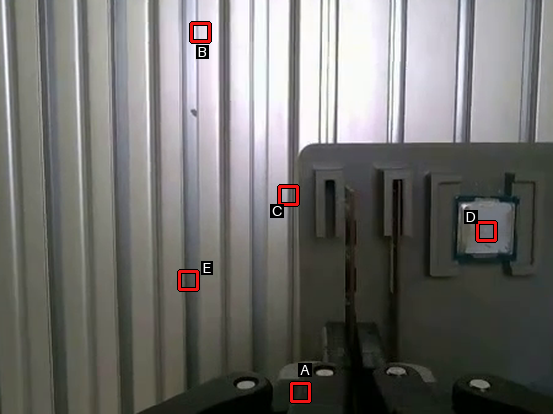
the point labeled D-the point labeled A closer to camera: point labeled A
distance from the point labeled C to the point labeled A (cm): 18
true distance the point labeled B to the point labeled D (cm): 19
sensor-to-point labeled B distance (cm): 28
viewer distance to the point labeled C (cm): 28
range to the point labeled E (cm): 29
